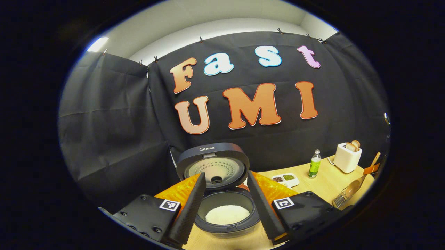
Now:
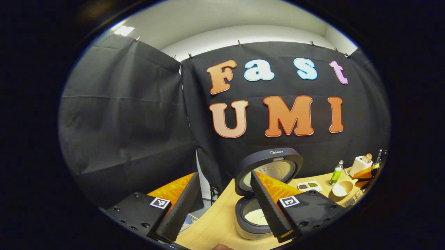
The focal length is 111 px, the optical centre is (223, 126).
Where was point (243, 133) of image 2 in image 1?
[207, 128]
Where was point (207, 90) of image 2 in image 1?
[171, 90]
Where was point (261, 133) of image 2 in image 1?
[226, 126]
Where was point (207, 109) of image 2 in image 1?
[173, 108]
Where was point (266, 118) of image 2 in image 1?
[228, 110]
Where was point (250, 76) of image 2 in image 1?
[209, 70]
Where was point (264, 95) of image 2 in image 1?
[224, 88]
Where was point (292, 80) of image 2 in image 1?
[253, 69]
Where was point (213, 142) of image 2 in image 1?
[186, 139]
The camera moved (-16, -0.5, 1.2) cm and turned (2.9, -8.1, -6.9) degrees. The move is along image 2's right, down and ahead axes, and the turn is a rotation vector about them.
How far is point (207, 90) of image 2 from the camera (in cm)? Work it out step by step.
Same point in image 1: (171, 90)
Lens distortion: too large to triangulate
Depth ≈ 100.9 cm
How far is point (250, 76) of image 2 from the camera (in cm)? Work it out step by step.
Same point in image 1: (209, 70)
Lens distortion: too large to triangulate
Depth ≈ 81.1 cm
